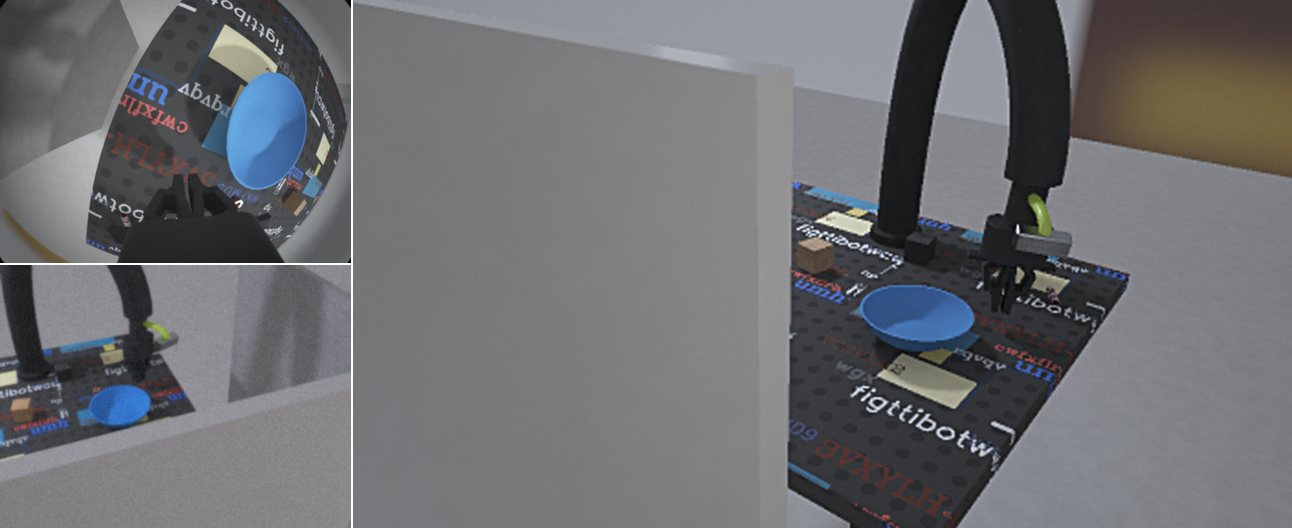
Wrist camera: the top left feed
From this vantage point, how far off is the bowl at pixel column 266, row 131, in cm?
16.0 centimetres.
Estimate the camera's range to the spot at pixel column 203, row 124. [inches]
6.1 inches.
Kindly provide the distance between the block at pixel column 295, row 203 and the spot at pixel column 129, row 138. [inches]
14.0 inches.
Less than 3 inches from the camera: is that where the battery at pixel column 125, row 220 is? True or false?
False.
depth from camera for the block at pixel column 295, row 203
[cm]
18.0 centimetres.
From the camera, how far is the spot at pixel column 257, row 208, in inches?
7.7 inches.
